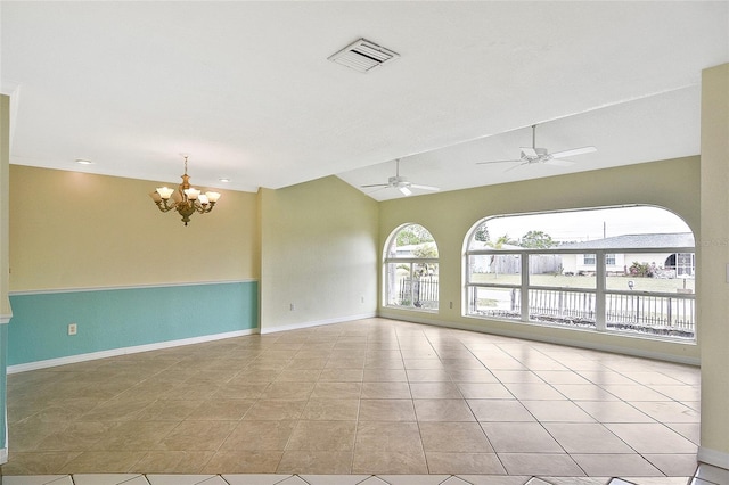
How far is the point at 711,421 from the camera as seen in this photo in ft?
8.02

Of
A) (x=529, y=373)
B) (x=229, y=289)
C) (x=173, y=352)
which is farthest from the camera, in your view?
(x=229, y=289)

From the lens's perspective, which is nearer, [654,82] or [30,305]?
[654,82]

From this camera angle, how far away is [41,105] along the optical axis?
9.70ft

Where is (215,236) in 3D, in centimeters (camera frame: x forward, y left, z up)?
(610, 239, 10)

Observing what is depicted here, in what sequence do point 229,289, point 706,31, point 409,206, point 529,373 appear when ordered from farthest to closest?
1. point 409,206
2. point 229,289
3. point 529,373
4. point 706,31

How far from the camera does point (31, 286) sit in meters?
4.51

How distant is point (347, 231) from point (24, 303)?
5088 mm

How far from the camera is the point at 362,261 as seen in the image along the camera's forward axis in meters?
8.18

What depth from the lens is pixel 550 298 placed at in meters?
6.27

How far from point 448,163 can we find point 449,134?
2.34 meters

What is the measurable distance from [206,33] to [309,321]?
577cm

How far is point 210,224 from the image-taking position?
6.04 m

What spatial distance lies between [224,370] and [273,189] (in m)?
3.27

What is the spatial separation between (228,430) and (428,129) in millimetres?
3147

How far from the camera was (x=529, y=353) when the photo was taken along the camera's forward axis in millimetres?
5348

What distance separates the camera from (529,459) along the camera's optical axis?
2564mm

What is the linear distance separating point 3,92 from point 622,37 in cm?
386

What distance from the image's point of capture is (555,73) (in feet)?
8.20

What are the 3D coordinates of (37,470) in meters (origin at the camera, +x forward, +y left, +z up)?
(2.43, 2.10, -1.46)

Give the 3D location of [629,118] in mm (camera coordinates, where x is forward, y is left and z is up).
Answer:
(4137, -2886, 1347)

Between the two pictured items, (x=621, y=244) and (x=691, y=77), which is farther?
(x=621, y=244)

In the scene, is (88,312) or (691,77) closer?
(691,77)
